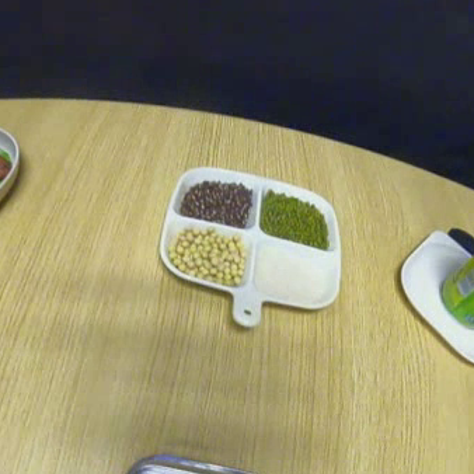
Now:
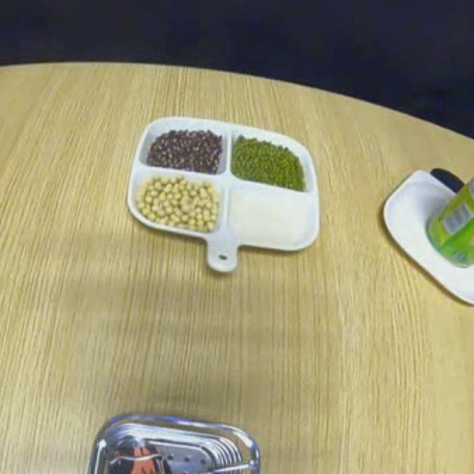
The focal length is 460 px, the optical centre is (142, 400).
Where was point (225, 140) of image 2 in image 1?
[255, 195]
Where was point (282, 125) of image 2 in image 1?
[310, 181]
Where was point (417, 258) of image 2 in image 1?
[429, 320]
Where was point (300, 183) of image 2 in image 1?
[324, 241]
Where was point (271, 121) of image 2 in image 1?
[300, 176]
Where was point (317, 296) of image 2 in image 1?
[333, 354]
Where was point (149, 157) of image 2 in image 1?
[182, 207]
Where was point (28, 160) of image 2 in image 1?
[67, 200]
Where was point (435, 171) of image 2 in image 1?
[453, 232]
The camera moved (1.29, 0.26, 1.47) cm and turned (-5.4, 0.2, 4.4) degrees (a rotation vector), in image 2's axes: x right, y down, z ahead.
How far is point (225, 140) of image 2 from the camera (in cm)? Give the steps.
Same point in image 1: (255, 195)
Lens distortion: too large to triangulate
Depth by eye: about 32.7 cm
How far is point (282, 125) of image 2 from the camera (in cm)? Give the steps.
Same point in image 1: (310, 181)
Lens distortion: too large to triangulate
Depth by eye: about 35.5 cm
